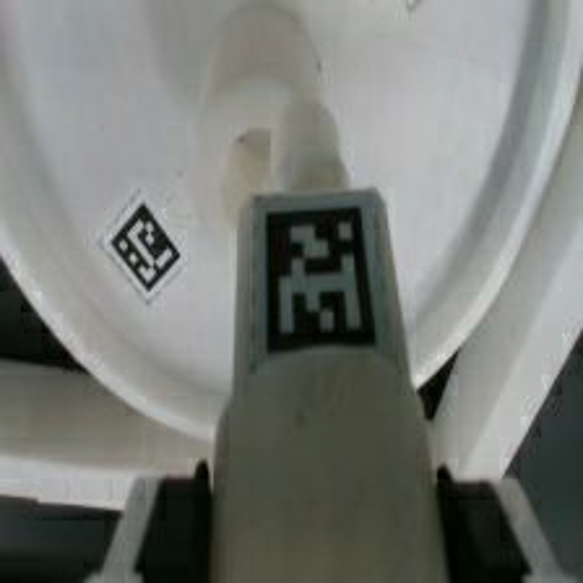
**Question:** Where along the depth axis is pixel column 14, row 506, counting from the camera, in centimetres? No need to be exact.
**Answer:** 25 cm

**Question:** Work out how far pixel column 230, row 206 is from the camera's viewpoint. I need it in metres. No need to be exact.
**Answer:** 0.13 m

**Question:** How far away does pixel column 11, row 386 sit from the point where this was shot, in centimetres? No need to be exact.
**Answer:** 19 cm

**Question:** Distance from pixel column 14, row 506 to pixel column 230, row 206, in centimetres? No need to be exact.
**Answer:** 21 cm

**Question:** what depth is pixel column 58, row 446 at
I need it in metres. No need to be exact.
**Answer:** 0.19 m

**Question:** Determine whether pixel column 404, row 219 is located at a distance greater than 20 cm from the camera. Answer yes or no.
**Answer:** no

